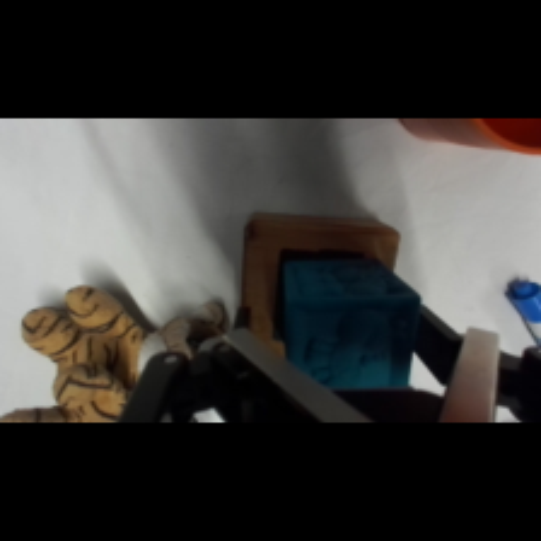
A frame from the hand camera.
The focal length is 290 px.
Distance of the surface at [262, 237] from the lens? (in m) 0.164 meters from the camera.
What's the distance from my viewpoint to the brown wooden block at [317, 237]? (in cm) Close to 16.4 centimeters.
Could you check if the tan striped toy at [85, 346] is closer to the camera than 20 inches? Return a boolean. true
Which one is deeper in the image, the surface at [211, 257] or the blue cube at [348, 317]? The surface at [211, 257] lies farther out.
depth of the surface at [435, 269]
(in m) I'd estimate 0.208 meters.
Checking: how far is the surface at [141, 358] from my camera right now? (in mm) Roughly 171 millimeters.
